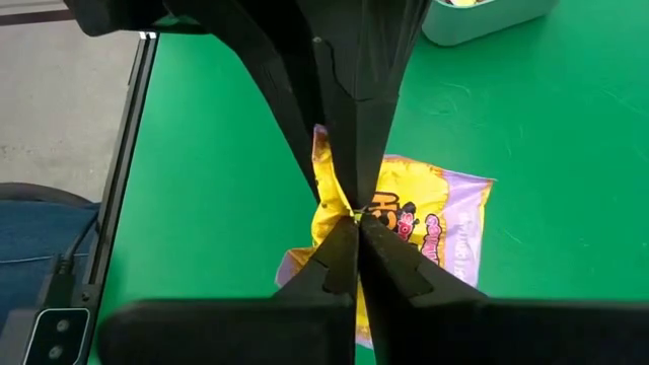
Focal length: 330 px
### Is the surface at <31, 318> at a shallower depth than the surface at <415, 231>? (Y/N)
N.

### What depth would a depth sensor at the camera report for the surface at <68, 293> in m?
0.269 metres.

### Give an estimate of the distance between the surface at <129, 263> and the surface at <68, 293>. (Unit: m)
0.048 metres.

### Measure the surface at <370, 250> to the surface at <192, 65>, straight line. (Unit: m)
0.358 metres.

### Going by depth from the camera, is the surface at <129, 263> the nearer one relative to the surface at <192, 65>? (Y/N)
Y.

